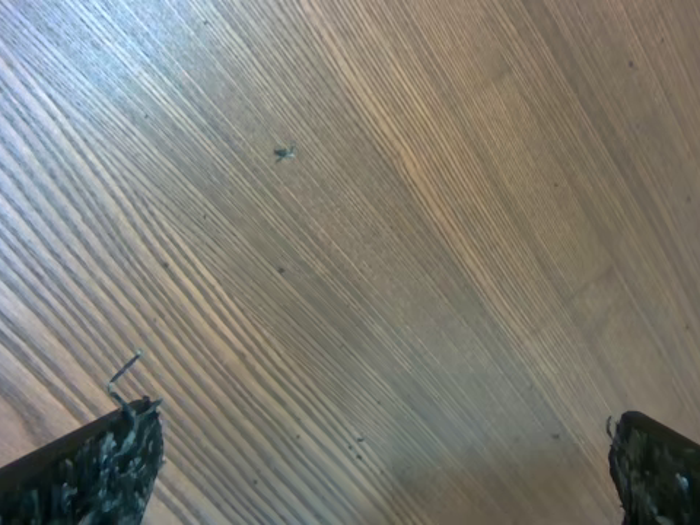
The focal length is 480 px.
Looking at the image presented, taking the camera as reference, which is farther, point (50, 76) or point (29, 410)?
point (29, 410)

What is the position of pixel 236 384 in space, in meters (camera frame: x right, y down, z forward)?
(-0.064, 0.070, 0.278)

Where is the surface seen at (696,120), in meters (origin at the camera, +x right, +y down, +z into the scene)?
(0.270, -0.111, 0.343)

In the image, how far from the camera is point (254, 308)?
27.4 cm

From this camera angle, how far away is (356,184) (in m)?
0.279

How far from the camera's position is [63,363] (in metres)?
0.253

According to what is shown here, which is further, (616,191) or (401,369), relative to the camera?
(616,191)

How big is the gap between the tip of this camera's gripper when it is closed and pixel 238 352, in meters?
0.195

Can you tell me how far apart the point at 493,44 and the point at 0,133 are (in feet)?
0.878

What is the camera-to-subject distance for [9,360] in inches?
9.71

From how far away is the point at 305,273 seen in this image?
279 millimetres

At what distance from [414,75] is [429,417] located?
0.221 meters

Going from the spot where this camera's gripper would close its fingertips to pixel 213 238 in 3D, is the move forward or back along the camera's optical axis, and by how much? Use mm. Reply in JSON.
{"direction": "forward", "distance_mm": 168}

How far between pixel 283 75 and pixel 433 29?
9.5cm

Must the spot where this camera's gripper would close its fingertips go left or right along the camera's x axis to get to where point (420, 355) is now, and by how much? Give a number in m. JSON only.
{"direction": "right", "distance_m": 0.039}

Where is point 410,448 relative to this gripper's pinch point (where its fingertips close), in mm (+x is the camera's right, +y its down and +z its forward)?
(33, 92, 222)

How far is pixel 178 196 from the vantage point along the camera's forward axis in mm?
255

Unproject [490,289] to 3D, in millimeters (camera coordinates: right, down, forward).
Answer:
(96, 18, 315)

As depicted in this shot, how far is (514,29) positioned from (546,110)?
0.055m

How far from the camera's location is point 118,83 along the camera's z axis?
0.786 ft

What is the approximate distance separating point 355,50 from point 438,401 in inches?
8.94

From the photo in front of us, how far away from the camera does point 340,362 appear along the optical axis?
293 mm

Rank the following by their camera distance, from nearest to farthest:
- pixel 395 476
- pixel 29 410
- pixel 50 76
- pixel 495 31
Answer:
pixel 50 76 → pixel 29 410 → pixel 495 31 → pixel 395 476

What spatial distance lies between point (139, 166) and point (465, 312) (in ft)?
0.692

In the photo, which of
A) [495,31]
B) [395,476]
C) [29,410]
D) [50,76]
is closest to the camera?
[50,76]

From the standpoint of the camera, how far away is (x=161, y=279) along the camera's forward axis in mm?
259

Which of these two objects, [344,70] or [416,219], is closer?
[344,70]
